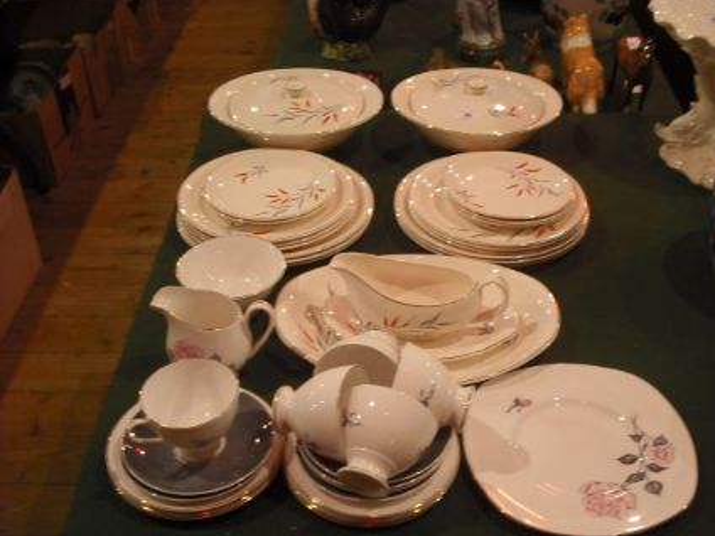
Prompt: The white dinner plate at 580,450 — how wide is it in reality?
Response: About 23 centimeters.

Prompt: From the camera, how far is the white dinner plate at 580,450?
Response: About 129 centimeters.

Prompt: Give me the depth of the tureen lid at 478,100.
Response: About 179 centimeters.

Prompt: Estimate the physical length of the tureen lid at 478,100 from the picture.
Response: About 23 centimeters.

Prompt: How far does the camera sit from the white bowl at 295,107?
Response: About 176 centimeters.

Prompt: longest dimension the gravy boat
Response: About 19 centimeters.

